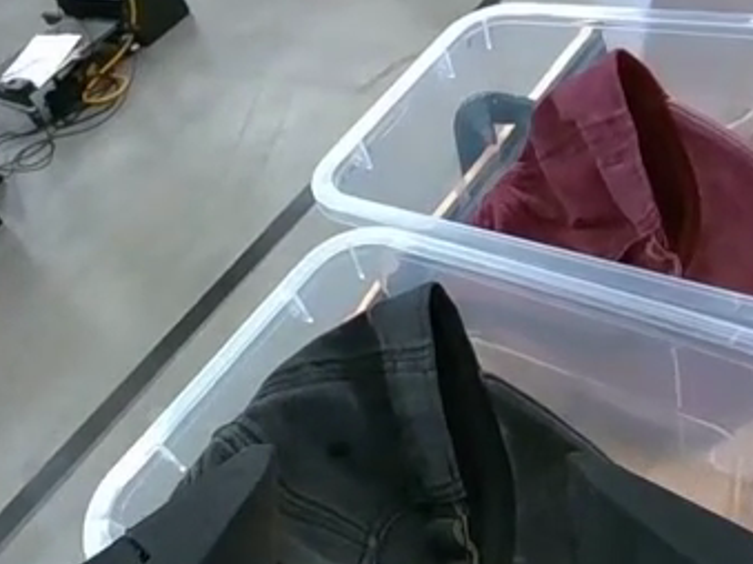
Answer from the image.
What's the approach-axis offset to the dark grey hat near column 423, row 482 from the fingertips?
(A) 4.5 inches
(B) 7.2 inches
(C) 2.8 inches
(D) 11.6 inches
(B)

In the end effector frame, what up/down move lines me up with the dark grey hat near column 423, row 482?
(A) down: 4.2 inches
(B) up: 4.2 inches
(A)

